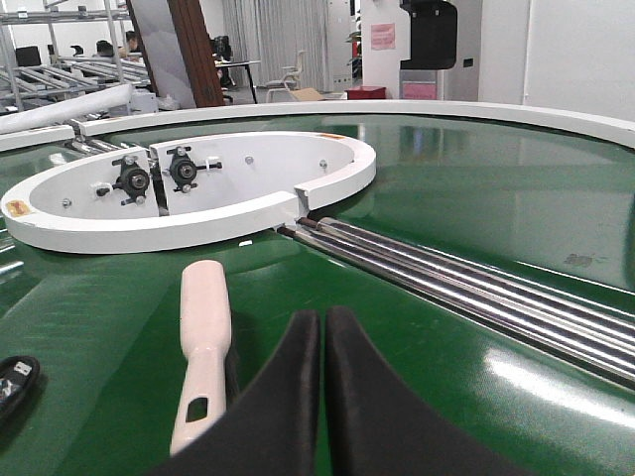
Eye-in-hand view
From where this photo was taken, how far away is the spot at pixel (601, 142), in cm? Approximately 100.7 centimeters
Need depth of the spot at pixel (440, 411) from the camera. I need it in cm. Approximately 34.0 centimeters
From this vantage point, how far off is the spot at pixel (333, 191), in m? Approximately 0.737 meters
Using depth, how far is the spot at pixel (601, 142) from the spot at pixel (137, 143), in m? Approximately 1.142 meters
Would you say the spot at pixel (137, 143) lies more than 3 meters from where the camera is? No
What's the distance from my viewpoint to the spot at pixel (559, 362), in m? Approximately 0.379 meters
